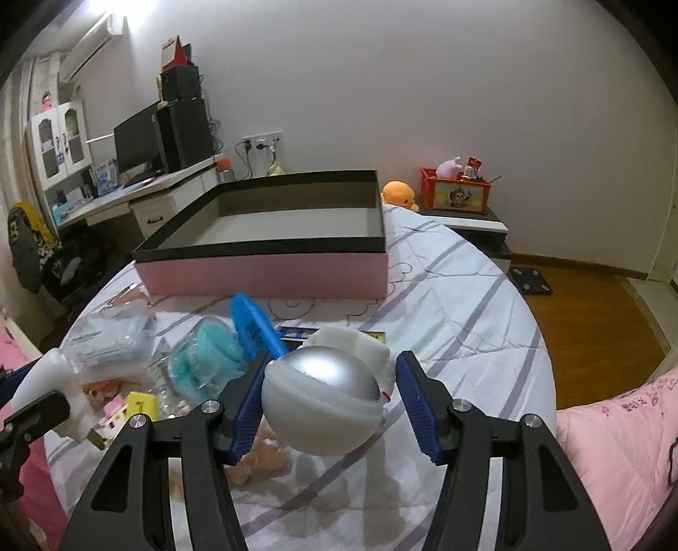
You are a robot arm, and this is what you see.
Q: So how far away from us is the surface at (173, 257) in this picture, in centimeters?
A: 22.6 centimeters
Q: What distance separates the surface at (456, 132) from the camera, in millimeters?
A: 1067 millimeters
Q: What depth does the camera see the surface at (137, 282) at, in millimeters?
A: 285 millimeters
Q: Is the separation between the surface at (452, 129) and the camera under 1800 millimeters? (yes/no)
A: yes
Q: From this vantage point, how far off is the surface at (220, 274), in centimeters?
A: 23.0 centimeters
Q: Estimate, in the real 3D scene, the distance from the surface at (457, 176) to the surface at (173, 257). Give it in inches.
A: 50.4 inches
